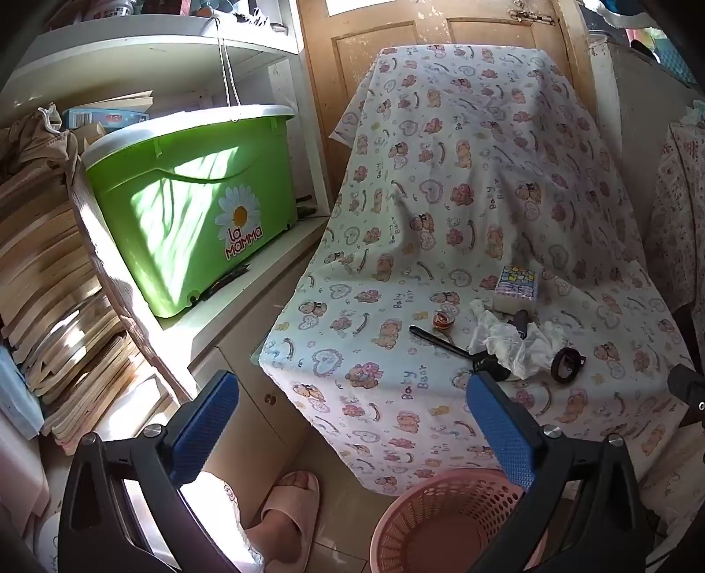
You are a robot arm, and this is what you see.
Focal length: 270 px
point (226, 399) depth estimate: 93 millimeters
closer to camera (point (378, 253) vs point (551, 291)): point (551, 291)
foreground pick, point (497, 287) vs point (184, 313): point (497, 287)
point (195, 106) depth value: 526 millimeters
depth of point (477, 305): 285 millimeters
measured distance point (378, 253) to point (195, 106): 678 millimeters
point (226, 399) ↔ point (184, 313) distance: 333 millimeters
